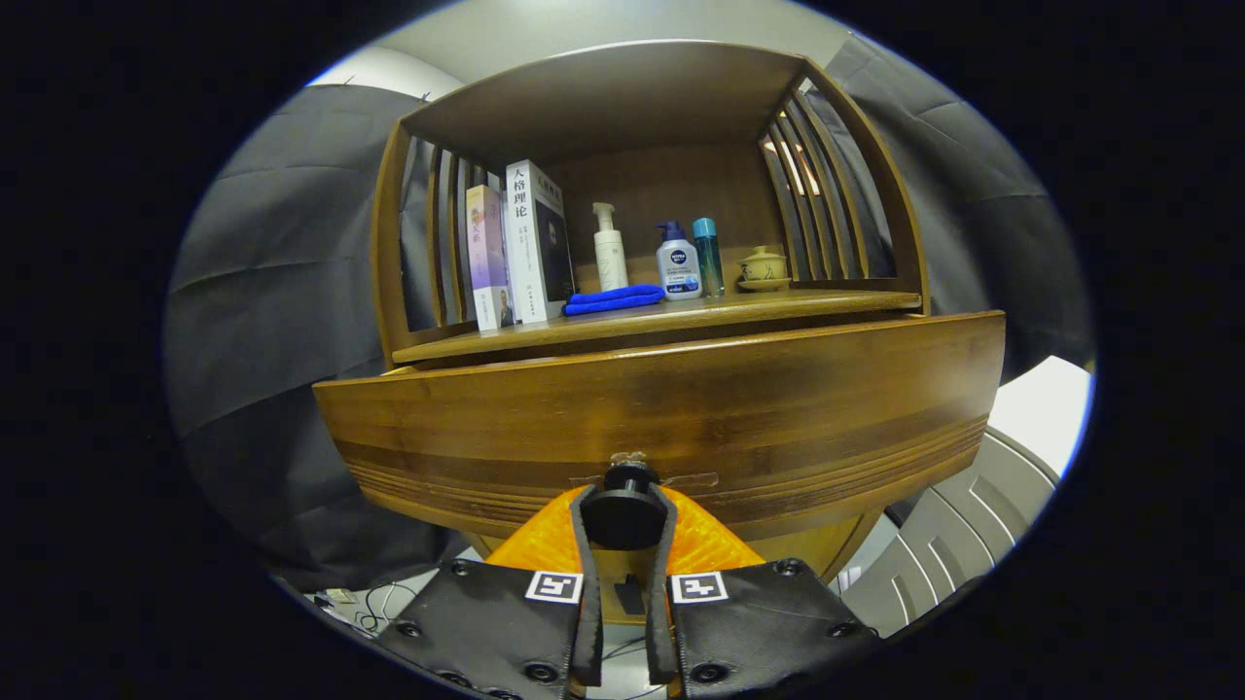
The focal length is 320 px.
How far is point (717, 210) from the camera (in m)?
0.505
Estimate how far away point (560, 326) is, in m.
0.261
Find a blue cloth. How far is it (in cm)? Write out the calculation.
Location: (637, 295)
Edge pixels: (564, 307), (662, 291)
Apparent span = √((662 − 564)² + (307 − 291)²) = 99 px
Real span ≈ 13.2 cm
Depth = focal length × real span ÷ apparent span = 320 × 13.2 ÷ 99 = 42.7 cm
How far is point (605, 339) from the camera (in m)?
0.255
